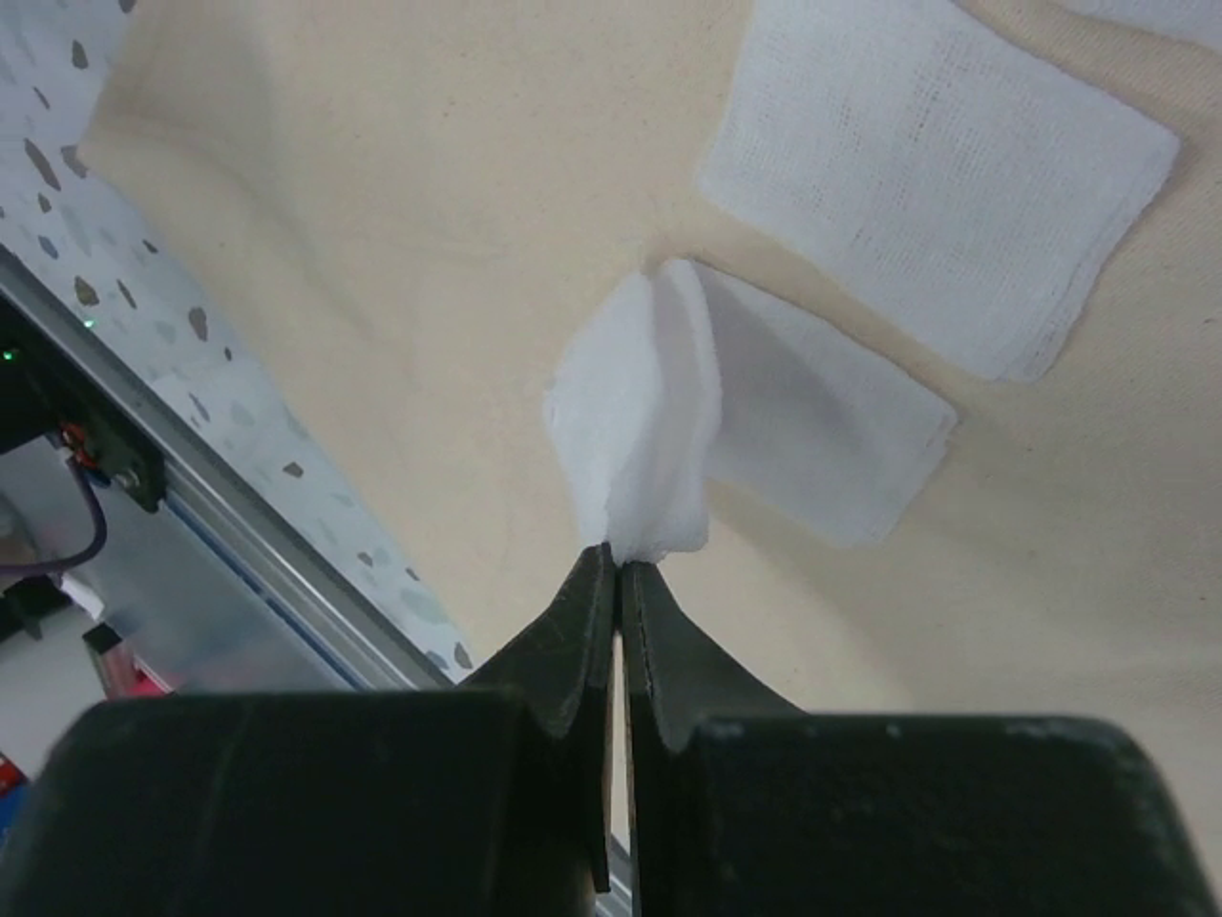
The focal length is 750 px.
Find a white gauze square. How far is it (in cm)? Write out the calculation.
Position in the image: (961, 182)
Edge pixels: (741, 58), (1098, 269)
Apparent size = sqrt((1098 - 741)^2 + (269 - 58)^2) = 415 px
Physical size ≈ 6.8 cm
Depth = focal length * physical size / apparent size = 750 * 6.8 / 415 = 12.3 cm
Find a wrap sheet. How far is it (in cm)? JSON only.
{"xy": [409, 190], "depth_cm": 19.3}
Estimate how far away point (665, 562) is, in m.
0.22
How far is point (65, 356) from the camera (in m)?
0.41
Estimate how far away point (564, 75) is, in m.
0.15
